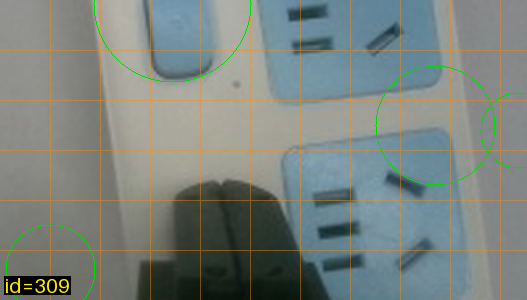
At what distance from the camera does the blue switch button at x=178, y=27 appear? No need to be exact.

0.11 m

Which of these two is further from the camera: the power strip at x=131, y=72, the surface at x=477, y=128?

the surface at x=477, y=128

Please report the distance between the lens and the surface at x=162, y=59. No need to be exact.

0.11 m

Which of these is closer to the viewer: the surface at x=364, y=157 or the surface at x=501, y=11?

the surface at x=364, y=157

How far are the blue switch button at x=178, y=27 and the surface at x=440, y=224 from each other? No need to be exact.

0.06 m

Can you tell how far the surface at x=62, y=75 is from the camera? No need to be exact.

0.13 m

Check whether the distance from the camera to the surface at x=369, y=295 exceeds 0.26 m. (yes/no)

no

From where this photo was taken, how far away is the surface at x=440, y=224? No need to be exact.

0.12 m

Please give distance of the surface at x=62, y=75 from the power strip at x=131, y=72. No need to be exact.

0.03 m

